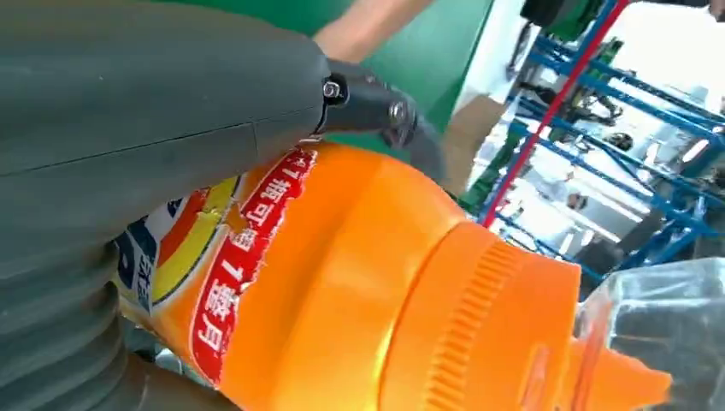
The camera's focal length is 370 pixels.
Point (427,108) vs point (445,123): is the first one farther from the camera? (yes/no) no
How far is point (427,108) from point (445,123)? 14.8 centimeters
